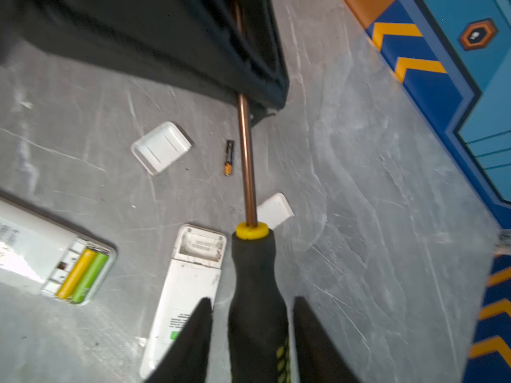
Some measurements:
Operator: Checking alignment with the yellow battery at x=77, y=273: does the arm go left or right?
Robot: Left.
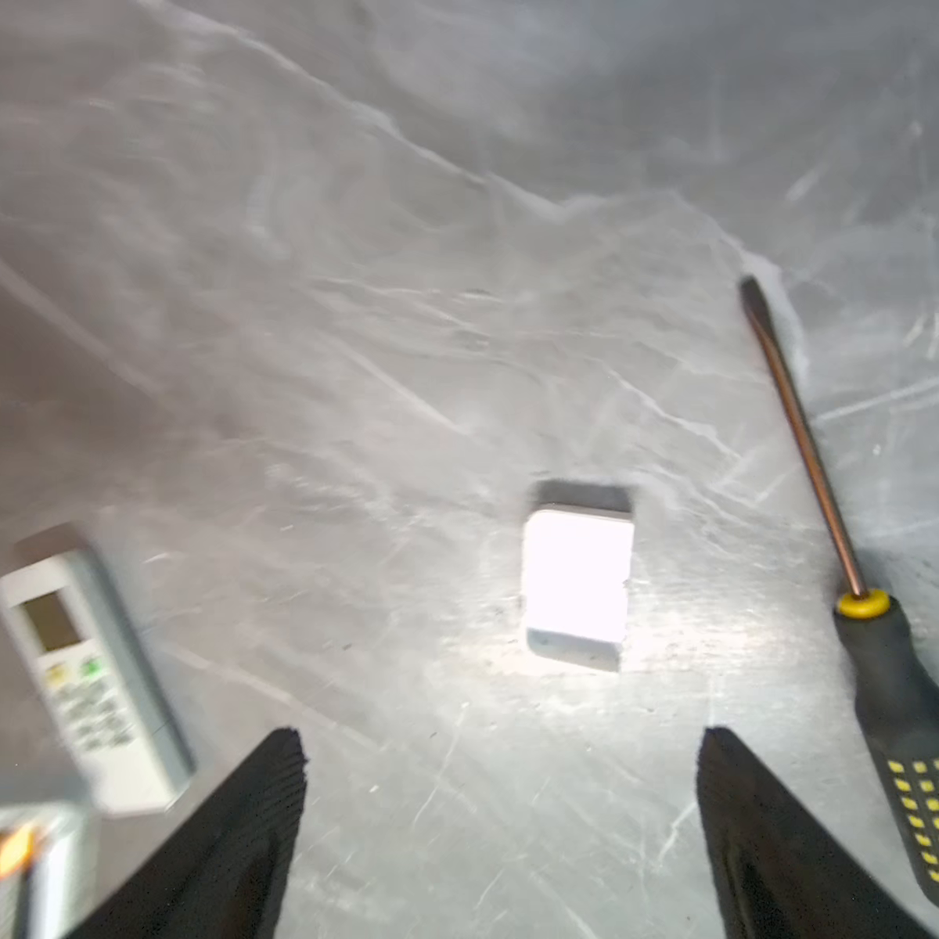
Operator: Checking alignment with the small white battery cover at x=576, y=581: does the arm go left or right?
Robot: Right.
